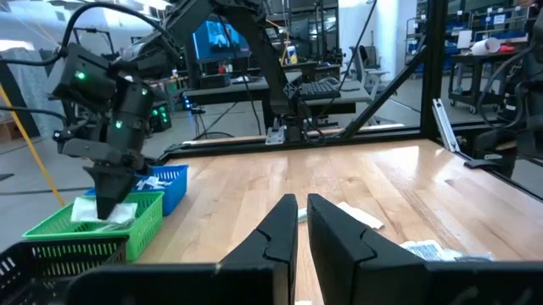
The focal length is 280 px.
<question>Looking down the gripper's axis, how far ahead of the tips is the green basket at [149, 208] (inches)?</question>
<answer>9.8</answer>
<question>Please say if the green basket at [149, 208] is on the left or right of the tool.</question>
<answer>left</answer>
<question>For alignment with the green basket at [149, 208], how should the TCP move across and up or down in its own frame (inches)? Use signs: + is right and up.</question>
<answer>(-7.5, -6.0)</answer>
